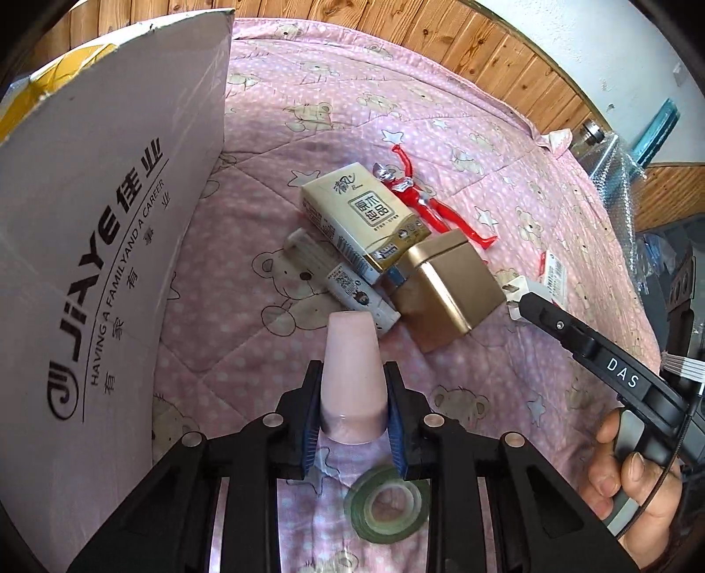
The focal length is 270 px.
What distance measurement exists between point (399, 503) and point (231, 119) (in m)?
0.322

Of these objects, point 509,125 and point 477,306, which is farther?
point 509,125

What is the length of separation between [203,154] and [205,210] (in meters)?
0.037

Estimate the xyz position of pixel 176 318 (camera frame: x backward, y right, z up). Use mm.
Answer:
(-123, -94, -11)

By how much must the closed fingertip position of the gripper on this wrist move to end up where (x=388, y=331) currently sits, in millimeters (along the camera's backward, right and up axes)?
(-28, 22, 15)

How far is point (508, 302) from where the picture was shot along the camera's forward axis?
18.4 centimetres

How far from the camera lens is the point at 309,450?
0.246 feet

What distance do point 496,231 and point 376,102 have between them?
221 mm

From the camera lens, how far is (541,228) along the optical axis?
0.283 m

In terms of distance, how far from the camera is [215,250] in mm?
145

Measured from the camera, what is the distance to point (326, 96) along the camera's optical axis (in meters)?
0.254

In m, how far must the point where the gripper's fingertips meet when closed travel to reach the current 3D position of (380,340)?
0.031

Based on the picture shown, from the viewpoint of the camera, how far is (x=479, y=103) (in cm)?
42.7

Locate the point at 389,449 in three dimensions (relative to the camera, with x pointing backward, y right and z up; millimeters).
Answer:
(-130, 20, -82)

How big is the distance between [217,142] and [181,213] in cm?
7.4

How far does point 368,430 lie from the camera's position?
0.279 feet

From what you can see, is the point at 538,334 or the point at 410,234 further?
the point at 538,334

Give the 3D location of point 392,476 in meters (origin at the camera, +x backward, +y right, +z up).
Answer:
(-0.121, 0.022, -0.095)

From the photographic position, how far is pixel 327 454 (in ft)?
0.395

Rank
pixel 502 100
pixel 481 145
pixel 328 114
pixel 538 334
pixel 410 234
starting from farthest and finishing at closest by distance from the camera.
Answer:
pixel 502 100
pixel 481 145
pixel 328 114
pixel 538 334
pixel 410 234

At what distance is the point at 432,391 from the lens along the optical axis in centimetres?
15.1

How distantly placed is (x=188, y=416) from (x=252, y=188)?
151 millimetres

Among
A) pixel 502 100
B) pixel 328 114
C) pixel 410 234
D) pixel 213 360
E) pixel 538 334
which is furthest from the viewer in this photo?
pixel 502 100

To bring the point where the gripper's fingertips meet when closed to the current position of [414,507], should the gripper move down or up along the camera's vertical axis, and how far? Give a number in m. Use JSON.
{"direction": "down", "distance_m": 0.083}

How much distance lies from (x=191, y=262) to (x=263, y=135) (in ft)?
0.444

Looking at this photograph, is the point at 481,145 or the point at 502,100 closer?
the point at 481,145

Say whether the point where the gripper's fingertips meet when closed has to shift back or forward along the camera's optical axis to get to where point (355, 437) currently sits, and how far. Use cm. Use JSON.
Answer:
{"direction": "back", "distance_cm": 4.5}
